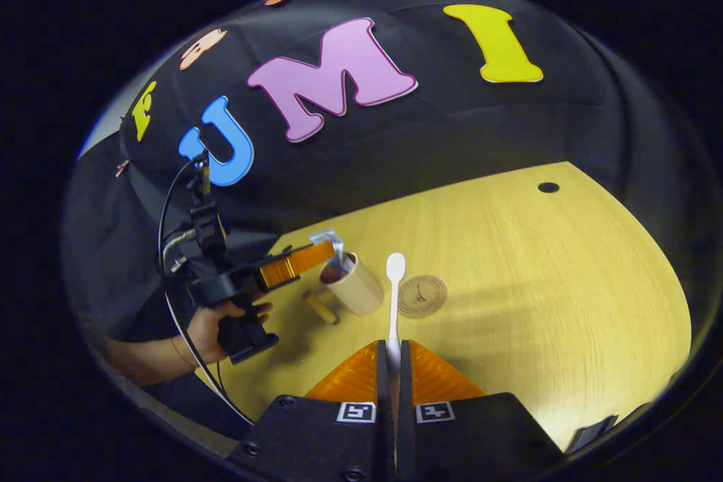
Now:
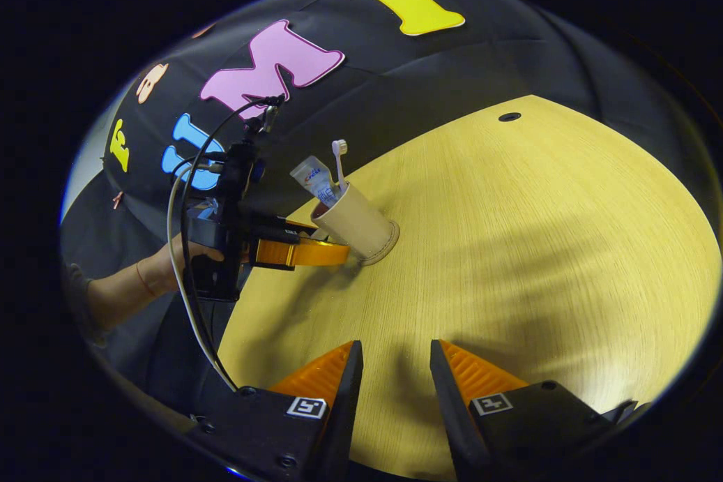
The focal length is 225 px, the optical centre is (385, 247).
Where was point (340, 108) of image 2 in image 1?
[392, 139]
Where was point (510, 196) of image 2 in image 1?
[549, 275]
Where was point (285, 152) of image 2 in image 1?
[319, 168]
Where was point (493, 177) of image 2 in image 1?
[536, 252]
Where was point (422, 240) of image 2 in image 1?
[472, 302]
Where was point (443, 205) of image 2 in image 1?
[490, 271]
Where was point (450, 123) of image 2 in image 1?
[489, 177]
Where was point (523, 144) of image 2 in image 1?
[561, 222]
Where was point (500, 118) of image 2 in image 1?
[540, 185]
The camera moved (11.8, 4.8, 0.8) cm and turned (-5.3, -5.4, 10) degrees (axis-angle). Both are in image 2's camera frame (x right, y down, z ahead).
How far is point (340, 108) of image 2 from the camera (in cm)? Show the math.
Match in image 1: (392, 139)
Lens distortion: too large to triangulate
Depth by eye ≈ 45.5 cm
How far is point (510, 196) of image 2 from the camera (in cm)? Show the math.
Match in image 1: (549, 275)
Lens distortion: too large to triangulate
Depth by eye ≈ 23.4 cm
